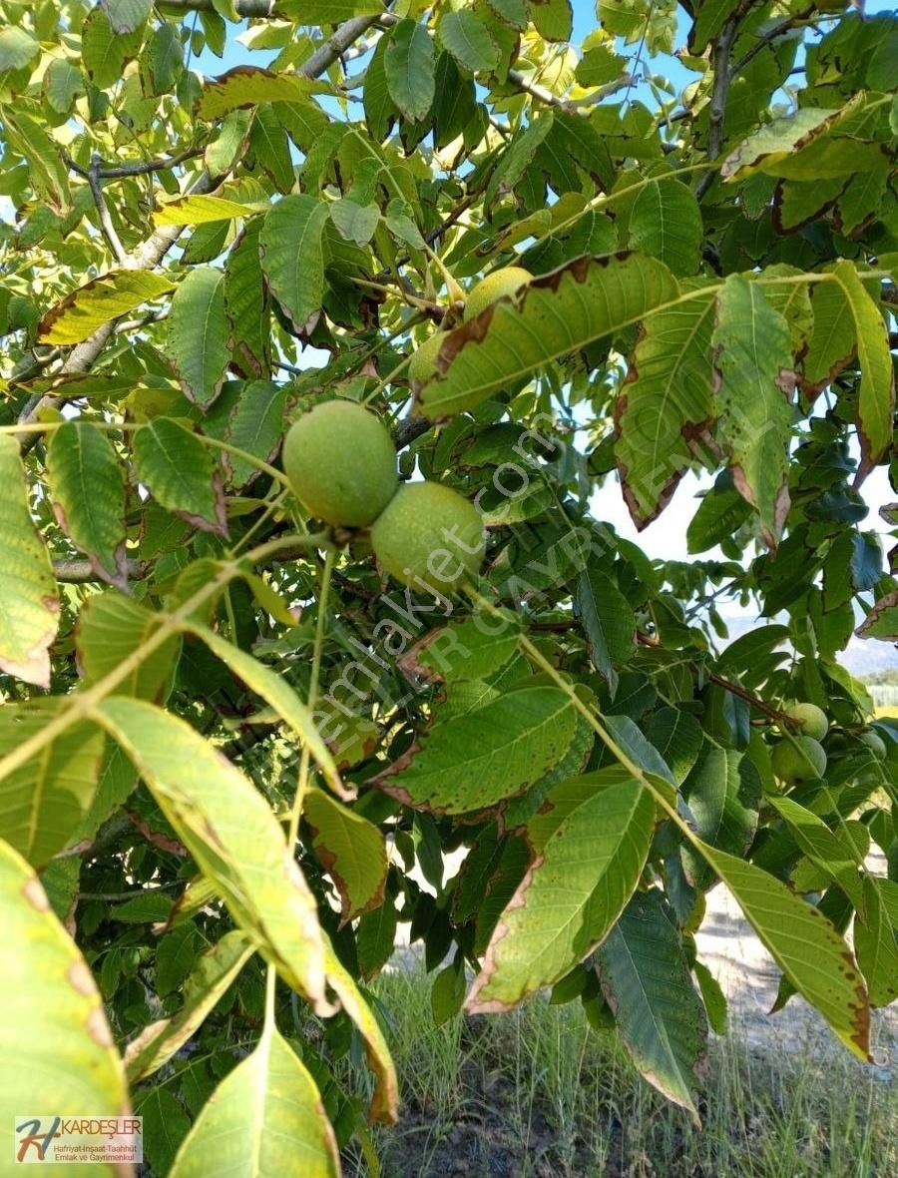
less depth (the green leaf @ (227, 839) vs the green walnut @ (341, 463)): The green leaf.
range to the leaf stem @ (310, 694): 0.396 m.
range to the leaf with brown edge @ (755, 397): 0.418 m.
pixel (62, 881) z-depth: 0.473 m.
pixel (821, 944) depth (from camera): 0.398 m.
depth reading for pixel (411, 514): 0.438 m.
